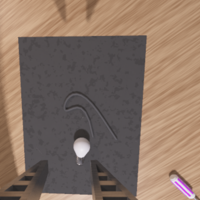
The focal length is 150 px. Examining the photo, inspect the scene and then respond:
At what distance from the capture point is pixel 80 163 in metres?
0.32

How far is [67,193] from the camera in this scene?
0.34 metres

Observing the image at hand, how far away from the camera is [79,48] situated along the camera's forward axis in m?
0.32

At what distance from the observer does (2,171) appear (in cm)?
32.7

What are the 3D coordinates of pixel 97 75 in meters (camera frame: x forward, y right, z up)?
(0.326, -0.008, 0.050)

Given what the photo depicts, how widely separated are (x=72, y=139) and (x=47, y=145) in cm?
5.8

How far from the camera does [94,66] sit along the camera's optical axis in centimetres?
32.3

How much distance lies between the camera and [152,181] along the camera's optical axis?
0.36 meters

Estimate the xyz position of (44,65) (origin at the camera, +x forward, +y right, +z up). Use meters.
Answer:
(0.314, -0.119, 0.073)

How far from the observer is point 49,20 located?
1.007 feet

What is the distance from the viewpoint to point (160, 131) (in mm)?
349
